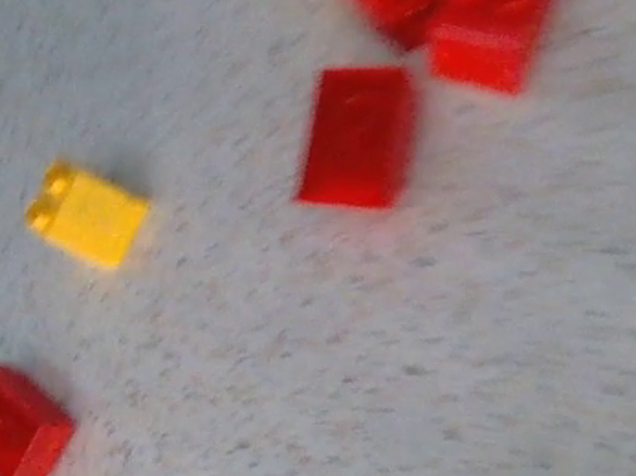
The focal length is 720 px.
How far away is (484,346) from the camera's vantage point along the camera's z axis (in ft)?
0.76

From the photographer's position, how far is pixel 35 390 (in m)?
0.30

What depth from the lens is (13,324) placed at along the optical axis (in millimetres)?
319

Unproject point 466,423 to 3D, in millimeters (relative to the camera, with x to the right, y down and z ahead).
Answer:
(48, 60, 230)

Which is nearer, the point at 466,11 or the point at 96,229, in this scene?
the point at 466,11

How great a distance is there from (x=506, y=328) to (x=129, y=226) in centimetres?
15.6

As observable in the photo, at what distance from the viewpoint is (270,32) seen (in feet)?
0.96

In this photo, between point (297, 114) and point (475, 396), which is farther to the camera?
point (297, 114)

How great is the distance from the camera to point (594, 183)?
0.753 feet

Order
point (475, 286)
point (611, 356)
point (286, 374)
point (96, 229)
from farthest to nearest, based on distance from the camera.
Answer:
point (96, 229), point (286, 374), point (475, 286), point (611, 356)

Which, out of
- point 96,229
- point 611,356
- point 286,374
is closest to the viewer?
point 611,356

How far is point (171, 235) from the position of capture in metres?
0.29

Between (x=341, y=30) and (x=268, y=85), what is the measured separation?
3.5 cm

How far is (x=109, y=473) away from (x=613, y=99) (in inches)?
9.08

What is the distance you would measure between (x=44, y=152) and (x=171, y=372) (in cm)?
12.7

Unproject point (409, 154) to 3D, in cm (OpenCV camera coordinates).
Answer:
(3.1, -2.8, 25.2)

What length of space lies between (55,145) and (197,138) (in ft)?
0.26

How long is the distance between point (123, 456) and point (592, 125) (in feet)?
0.69

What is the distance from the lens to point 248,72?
292mm

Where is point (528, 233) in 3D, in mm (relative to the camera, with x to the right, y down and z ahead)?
(67, -1, 234)

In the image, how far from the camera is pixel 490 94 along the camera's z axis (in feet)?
0.82

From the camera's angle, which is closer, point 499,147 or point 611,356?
point 611,356

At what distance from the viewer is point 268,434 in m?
0.26
